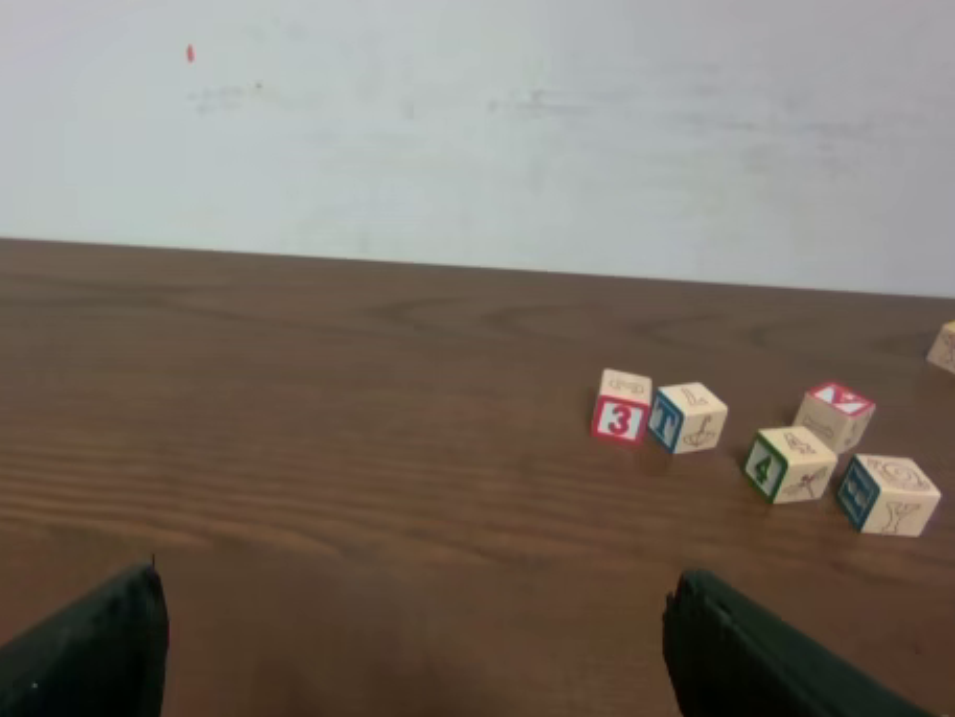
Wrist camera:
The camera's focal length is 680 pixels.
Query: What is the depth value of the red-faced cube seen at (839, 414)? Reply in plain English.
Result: Looks like 397 millimeters.
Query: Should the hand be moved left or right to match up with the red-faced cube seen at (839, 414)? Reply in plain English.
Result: Right, that's it.
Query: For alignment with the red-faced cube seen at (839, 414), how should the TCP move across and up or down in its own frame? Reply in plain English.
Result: You'd move 247 millimeters right and 130 millimeters down.
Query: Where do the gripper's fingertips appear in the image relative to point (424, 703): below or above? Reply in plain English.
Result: In the image, the gripper's fingertips are above point (424, 703).
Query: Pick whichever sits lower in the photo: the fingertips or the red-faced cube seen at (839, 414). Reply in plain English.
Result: The fingertips are lower in the photo.
